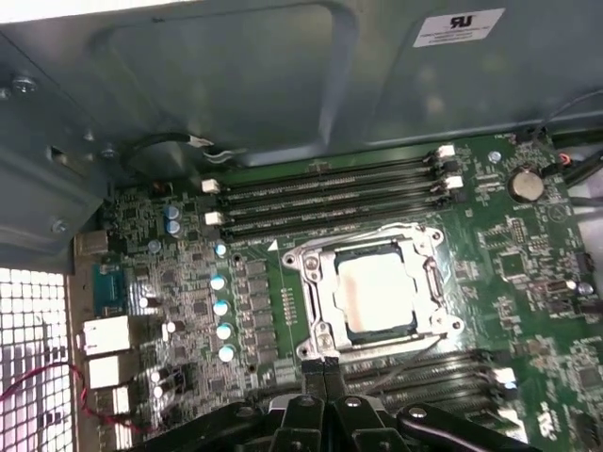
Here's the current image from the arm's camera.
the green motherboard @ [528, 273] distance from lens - 235 mm
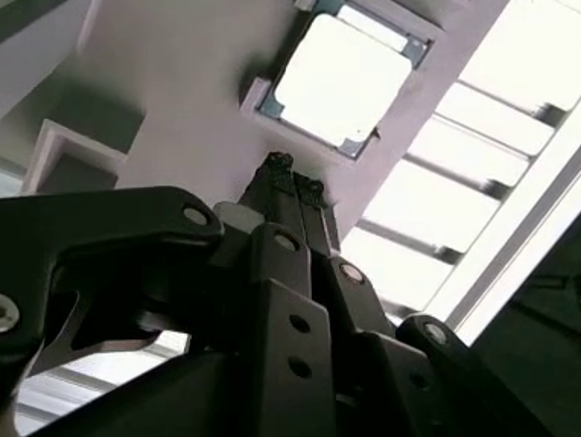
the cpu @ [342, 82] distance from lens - 238 mm
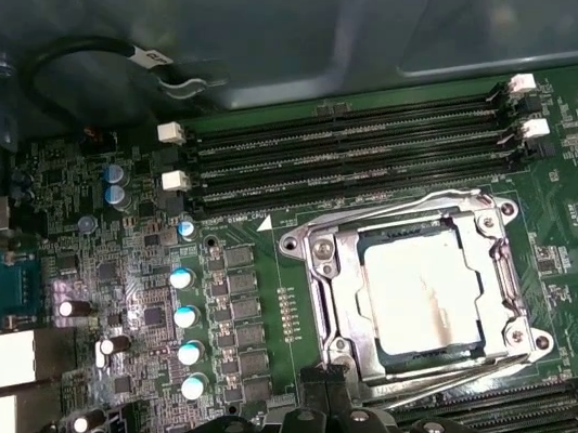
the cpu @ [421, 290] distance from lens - 167 mm
